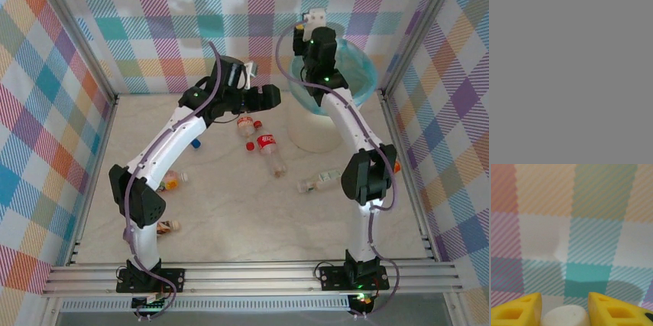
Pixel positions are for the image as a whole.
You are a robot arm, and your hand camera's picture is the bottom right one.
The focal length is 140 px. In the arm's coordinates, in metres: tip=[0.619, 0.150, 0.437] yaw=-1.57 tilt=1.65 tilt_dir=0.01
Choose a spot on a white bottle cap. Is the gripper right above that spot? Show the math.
White bottle cap: at (564, 318)
Where the gripper would land: (564, 305)
Error right in the picture ~ 0.001 m
Error up in the picture ~ -0.011 m
Picture right, in the arm's axes = (cos(yaw), sin(yaw)) = (cos(-1.57), sin(-1.57)) = (0.001, -1.000)
Picture up, in the arm's axes = (-sin(yaw), cos(yaw)) = (1.000, 0.001)
Move = error right * picture right + error up * picture up = 0.001 * (0.001, -1.000) + (-0.011) * (1.000, 0.001) = (-0.011, -0.001) m
Goal = tip + move = (0.619, 0.150) + (-0.011, -0.001) = (0.608, 0.149) m
Length of the move = sqrt((-0.011)**2 + (-0.001)**2) = 0.011 m
Lined up (within 0.02 m)? 0.011 < 0.02, so yes
